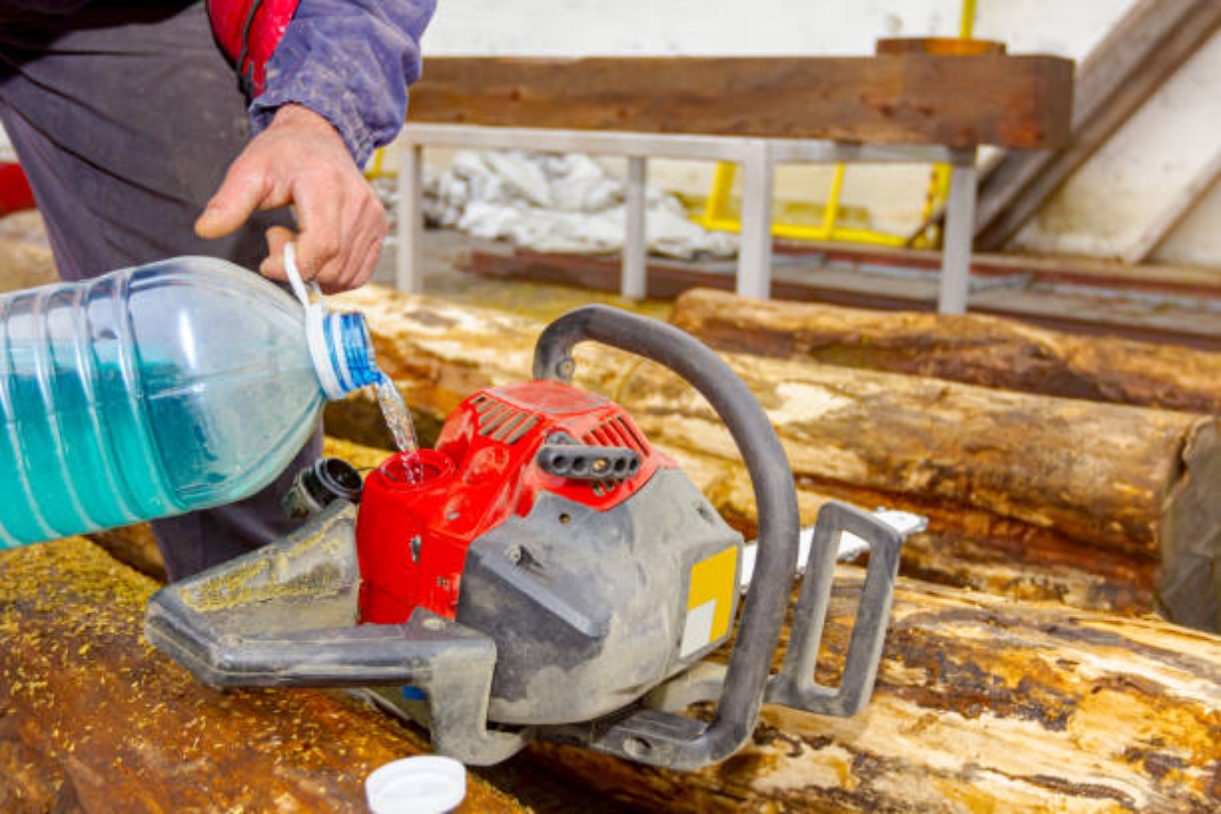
**Would a 20 inches slot accommodate the chainsaw near (547, 575) widthwise? Yes or no?**
yes

